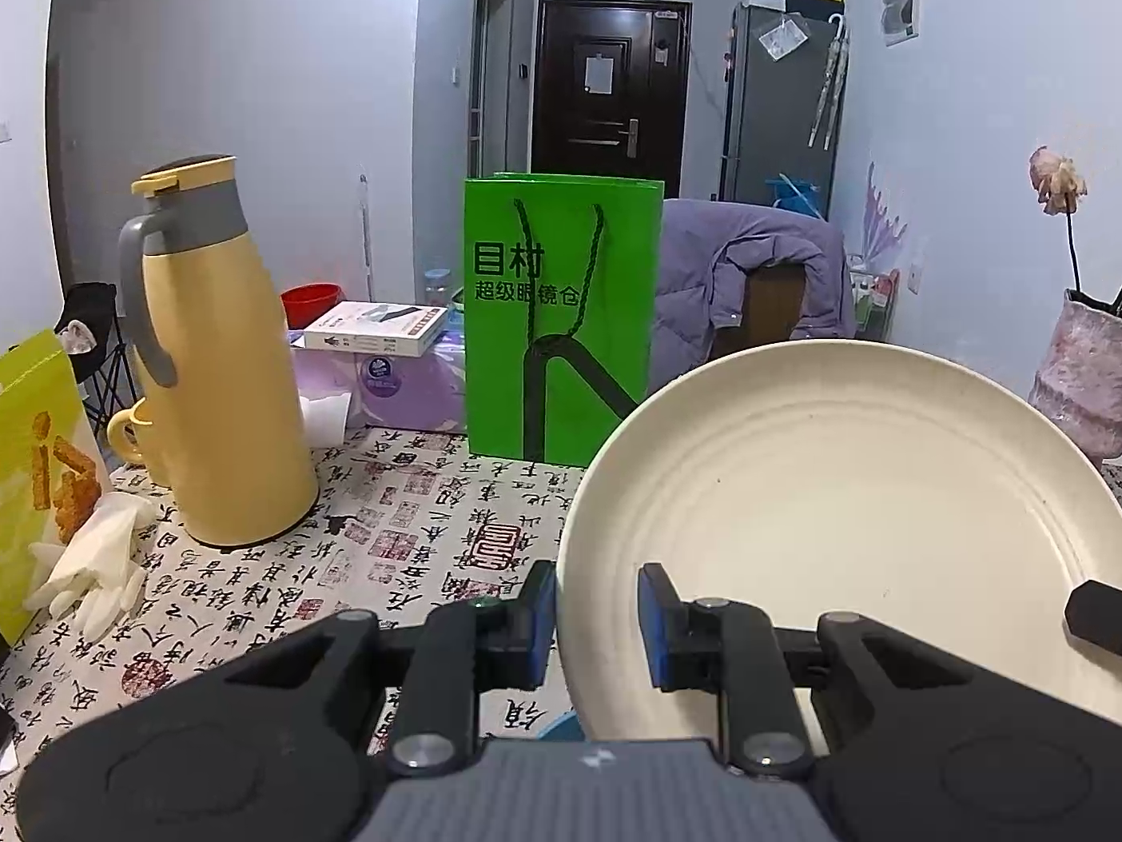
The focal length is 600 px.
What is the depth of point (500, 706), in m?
0.351
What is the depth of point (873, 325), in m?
1.996
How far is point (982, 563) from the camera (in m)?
0.176
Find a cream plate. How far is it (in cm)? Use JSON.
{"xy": [801, 479], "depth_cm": 20.3}
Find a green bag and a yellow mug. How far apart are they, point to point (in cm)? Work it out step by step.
Green bag: at (561, 252), depth ≈ 51.3 cm
Yellow mug: at (130, 432), depth ≈ 52.8 cm
Gap in the image plane ≈ 52.7 cm
Depth gap = 52.8 - 51.3 = 1.5 cm
Total distance = √(gap in the image plane² + depth gap²) = √(52.7² + 1.5²) = 52.7 cm
